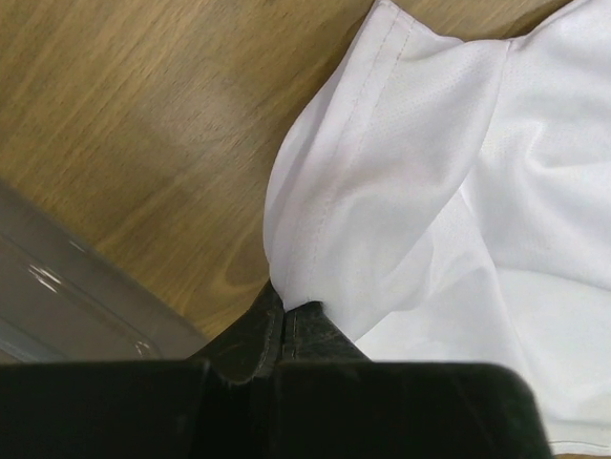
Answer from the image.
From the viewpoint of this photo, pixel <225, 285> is 21 centimetres away.
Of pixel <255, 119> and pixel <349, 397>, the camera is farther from pixel <255, 119>.
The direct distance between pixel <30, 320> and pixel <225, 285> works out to 11 centimetres.
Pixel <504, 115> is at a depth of 17 centimetres.
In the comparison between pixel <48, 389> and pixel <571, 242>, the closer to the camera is pixel <48, 389>.
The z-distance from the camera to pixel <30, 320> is 22 centimetres.
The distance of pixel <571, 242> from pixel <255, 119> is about 16 centimetres.
